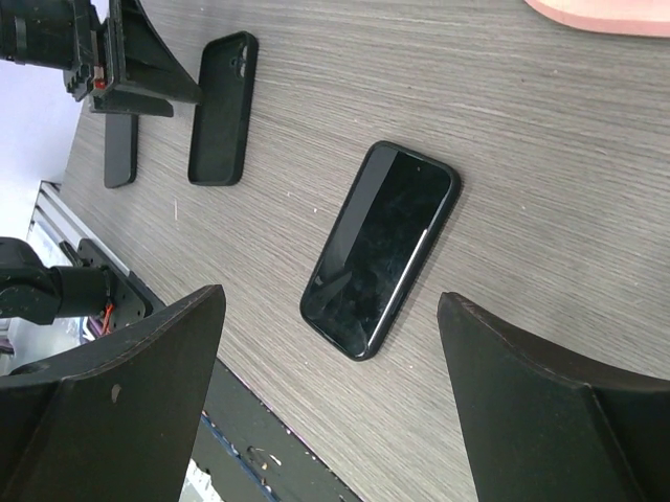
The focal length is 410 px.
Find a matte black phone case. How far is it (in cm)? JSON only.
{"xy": [222, 115], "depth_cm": 41.3}
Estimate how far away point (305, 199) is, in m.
0.34
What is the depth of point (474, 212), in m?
0.26
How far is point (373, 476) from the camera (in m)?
0.29
